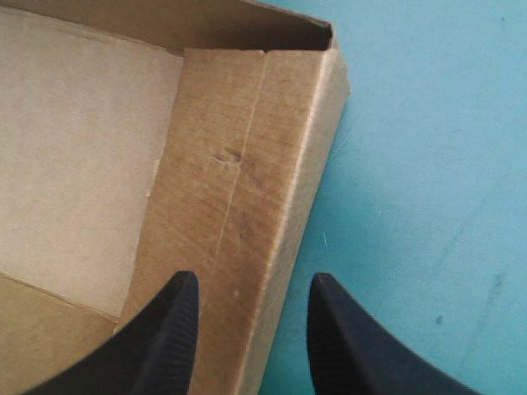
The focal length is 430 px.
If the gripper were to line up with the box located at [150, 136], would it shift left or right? left
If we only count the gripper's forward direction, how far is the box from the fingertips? 16.1 cm
